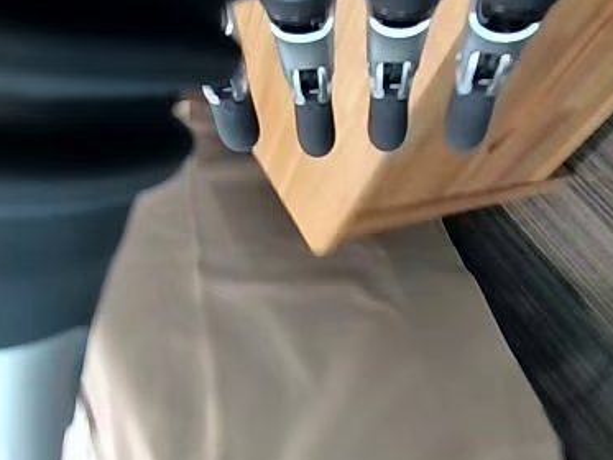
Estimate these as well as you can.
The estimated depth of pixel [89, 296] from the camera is 9.4 centimetres.
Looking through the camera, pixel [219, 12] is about 6.6 centimetres away.
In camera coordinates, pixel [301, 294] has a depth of 52.2 centimetres.
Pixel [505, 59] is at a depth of 12.9 centimetres.
